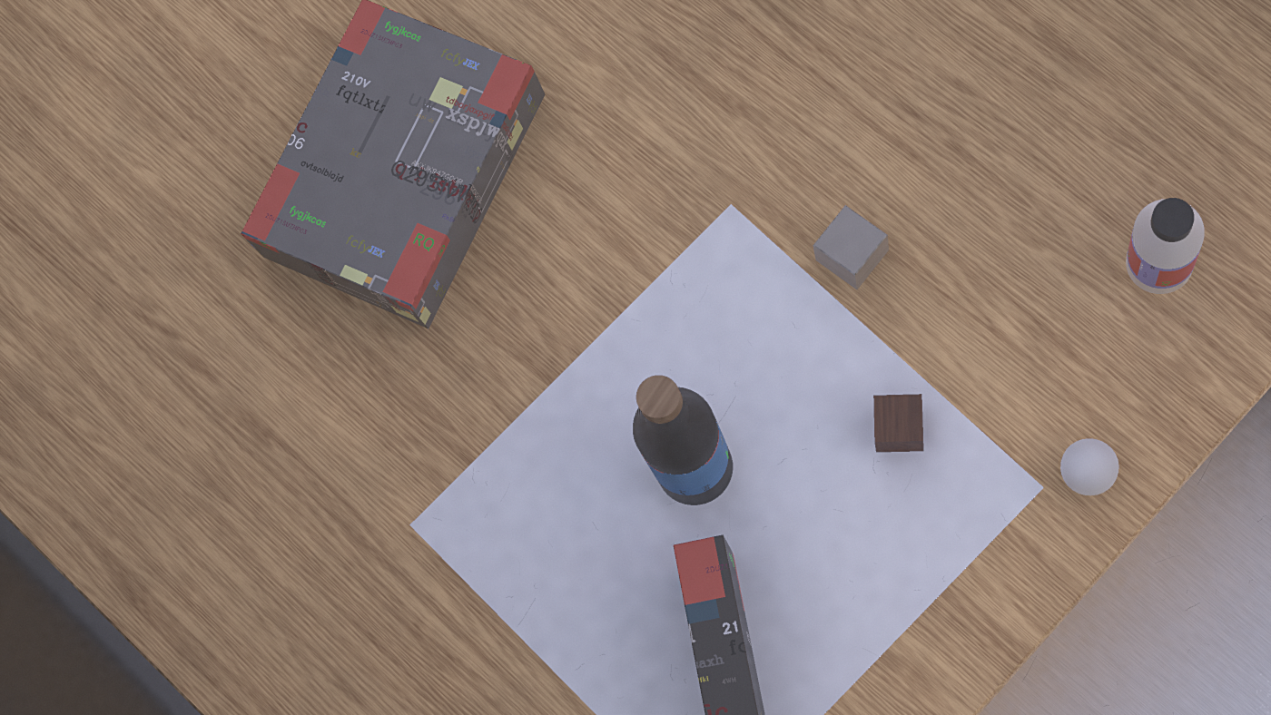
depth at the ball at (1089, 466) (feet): 5.5
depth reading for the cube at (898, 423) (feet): 5.6
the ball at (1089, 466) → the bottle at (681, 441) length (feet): 1.0
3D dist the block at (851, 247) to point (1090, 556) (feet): 1.0
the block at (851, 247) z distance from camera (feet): 5.7
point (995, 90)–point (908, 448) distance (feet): 1.0
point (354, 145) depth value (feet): 5.9
